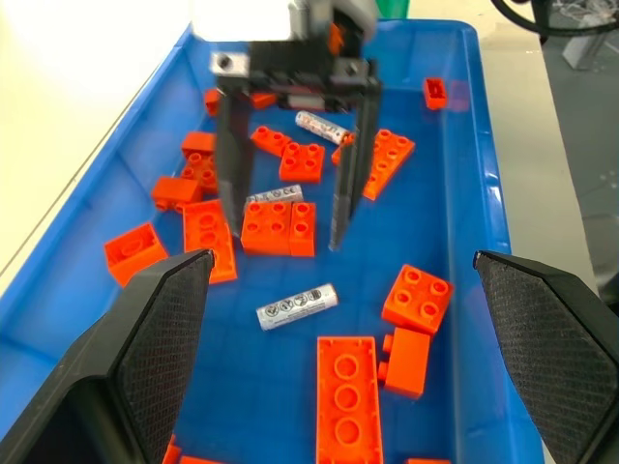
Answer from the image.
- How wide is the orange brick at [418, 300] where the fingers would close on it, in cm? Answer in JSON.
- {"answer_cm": 2.9}
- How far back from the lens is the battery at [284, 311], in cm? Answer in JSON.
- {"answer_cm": 20.5}
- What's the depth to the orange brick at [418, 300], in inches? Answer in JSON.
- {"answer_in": 7.8}
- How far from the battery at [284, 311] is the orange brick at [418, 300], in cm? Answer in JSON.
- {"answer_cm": 7.1}
